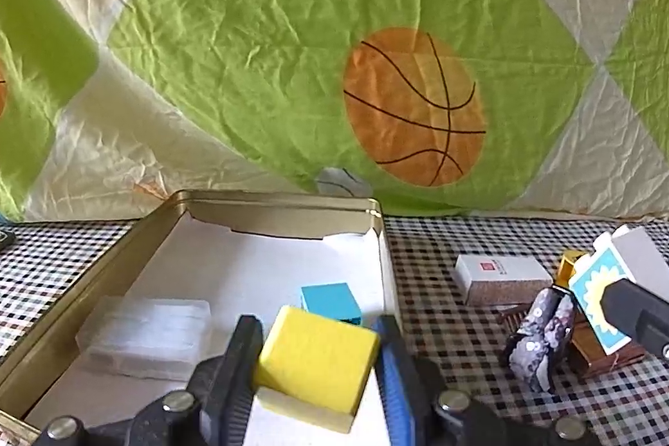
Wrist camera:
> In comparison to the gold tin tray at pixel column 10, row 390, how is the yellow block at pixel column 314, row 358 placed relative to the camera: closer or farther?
closer
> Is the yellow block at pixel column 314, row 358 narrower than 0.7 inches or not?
no
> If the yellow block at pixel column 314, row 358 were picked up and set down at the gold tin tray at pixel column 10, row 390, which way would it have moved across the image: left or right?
left
